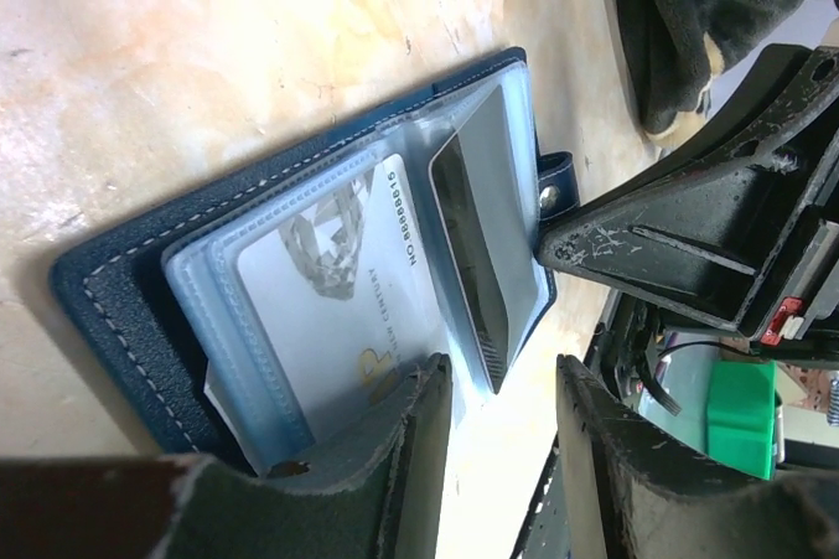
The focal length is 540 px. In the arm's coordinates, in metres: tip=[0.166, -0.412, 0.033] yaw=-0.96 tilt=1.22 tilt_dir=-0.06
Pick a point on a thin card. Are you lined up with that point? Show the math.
Thin card: at (336, 279)
Going straight down, the gripper lands at: (429, 359)
Error right in the image ≈ -0.049 m
Error up in the image ≈ 0.024 m
Image right, in the arm's axes = (cos(yaw), sin(yaw)) = (cos(-0.96), sin(-0.96)) = (0.574, -0.819)
Image up, in the arm's axes = (-sin(yaw), cos(yaw)) = (0.819, 0.574)
Move = error right * image right + error up * image up = -0.049 * (0.574, -0.819) + 0.024 * (0.819, 0.574) = (-0.008, 0.054) m
Goal = tip + move = (0.166, -0.412) + (-0.008, 0.054) = (0.158, -0.358) m
Distance to move = sqrt((-0.008)^2 + 0.054^2) = 0.055 m
Lined up (within 0.02 m)? 0.055 >= 0.02, so no
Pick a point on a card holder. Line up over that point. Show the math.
Card holder: at (122, 303)
Going straight down, the gripper lands at: (429, 359)
Error right in the image ≈ -0.087 m
Error up in the image ≈ 0.021 m
Image right, in the arm's axes = (cos(yaw), sin(yaw)) = (cos(-0.96), sin(-0.96)) = (0.574, -0.819)
Image up, in the arm's axes = (-sin(yaw), cos(yaw)) = (0.819, 0.574)
Move = error right * image right + error up * image up = -0.087 * (0.574, -0.819) + 0.021 * (0.819, 0.574) = (-0.033, 0.083) m
Goal = tip + move = (0.166, -0.412) + (-0.033, 0.083) = (0.133, -0.329) m
Distance to move = sqrt((-0.033)^2 + 0.083^2) = 0.089 m
Lined up before moving (within 0.02 m)? 0.089 >= 0.02, so no
